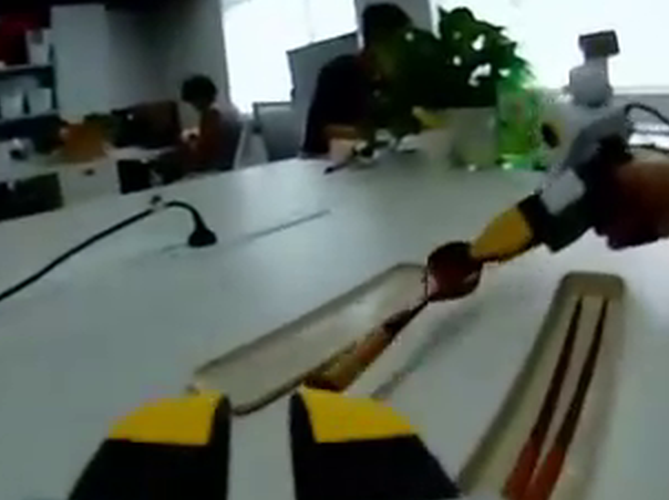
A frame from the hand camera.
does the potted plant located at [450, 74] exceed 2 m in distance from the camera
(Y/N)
N.
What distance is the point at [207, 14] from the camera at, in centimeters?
413.7 cm.
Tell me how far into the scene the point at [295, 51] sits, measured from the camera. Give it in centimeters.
319.7 cm.
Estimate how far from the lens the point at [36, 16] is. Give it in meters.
3.822 m.
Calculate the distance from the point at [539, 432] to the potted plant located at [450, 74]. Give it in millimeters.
918 mm.
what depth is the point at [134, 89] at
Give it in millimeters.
4766 mm.
